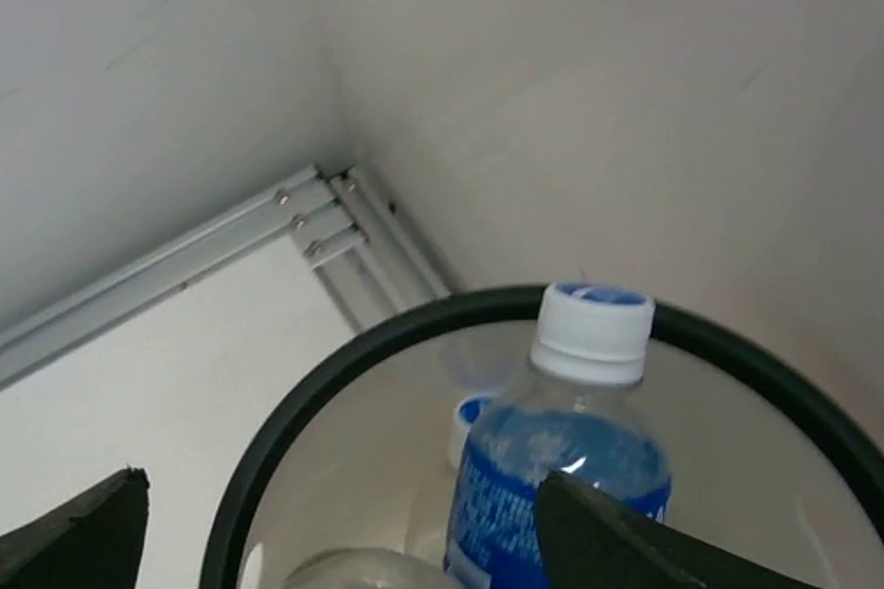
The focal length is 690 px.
Is the bin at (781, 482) rightward of where the gripper currently is? Answer yes or no. -> Yes.
Are my finger tips less than 2 inches off from the blue-labelled bottle? Answer yes or no. -> No.
Let me know the depth of the bin. -> From the lens, the bin is about 8.2 inches away.
